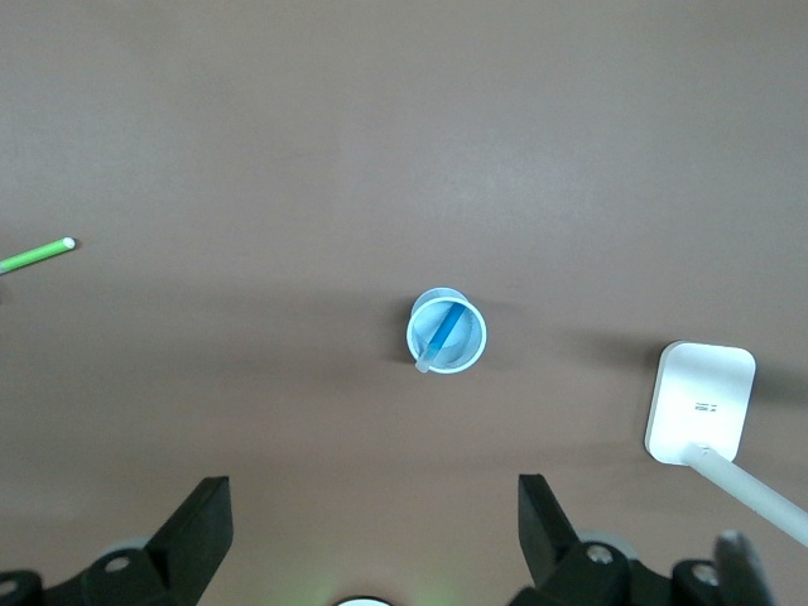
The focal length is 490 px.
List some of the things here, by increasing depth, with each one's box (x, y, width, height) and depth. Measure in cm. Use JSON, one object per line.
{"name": "white round object", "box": [407, 288, 80, 86], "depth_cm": 60.9}
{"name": "blue marker", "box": [415, 303, 51, 71], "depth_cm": 62.0}
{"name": "green pen", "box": [0, 237, 76, 37], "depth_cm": 63.1}
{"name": "white charger", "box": [645, 341, 163, 206], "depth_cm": 64.2}

